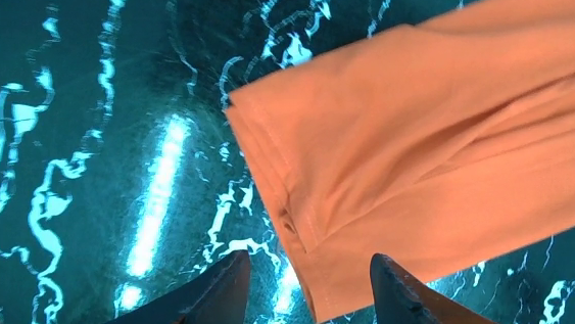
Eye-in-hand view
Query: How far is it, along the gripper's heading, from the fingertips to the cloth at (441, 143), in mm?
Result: 156
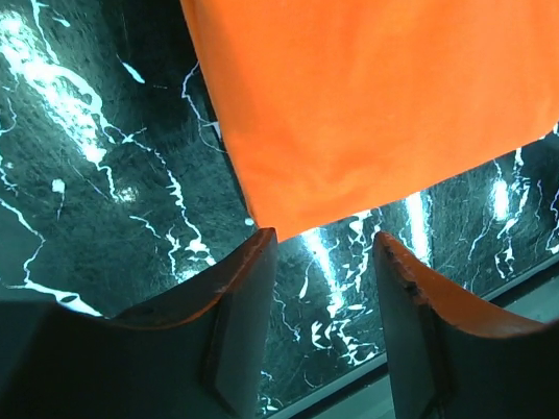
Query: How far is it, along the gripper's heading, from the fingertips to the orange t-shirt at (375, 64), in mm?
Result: 73
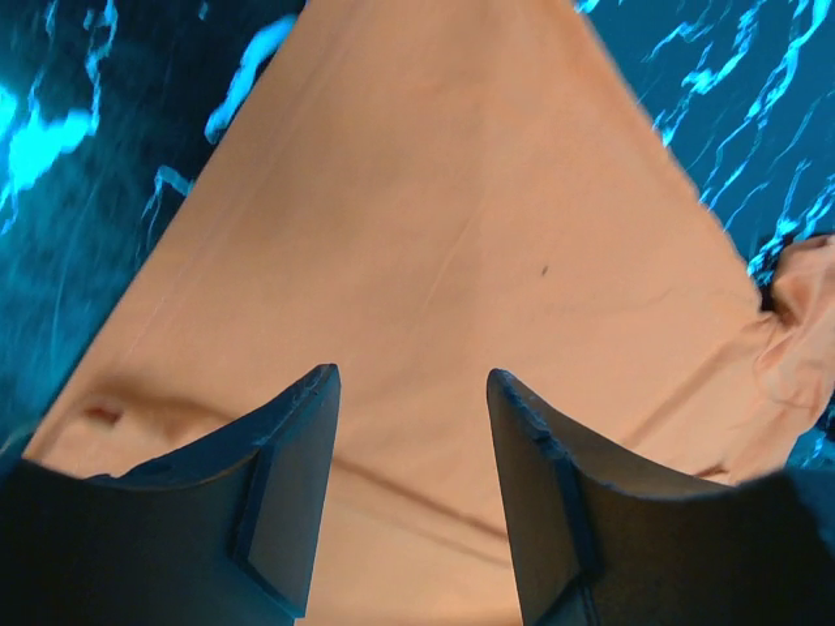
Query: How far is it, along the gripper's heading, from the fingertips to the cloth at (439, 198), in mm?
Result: 98
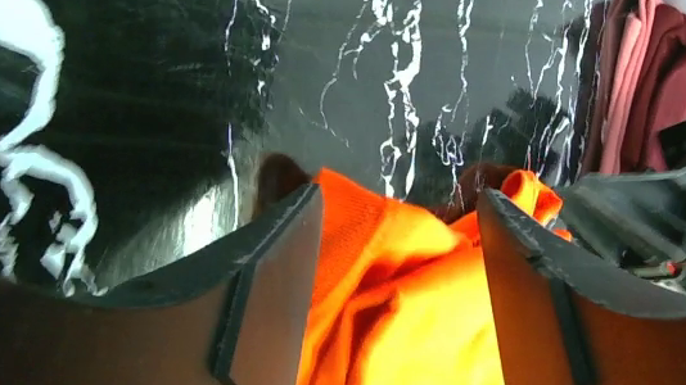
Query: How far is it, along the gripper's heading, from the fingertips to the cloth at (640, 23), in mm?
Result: 274
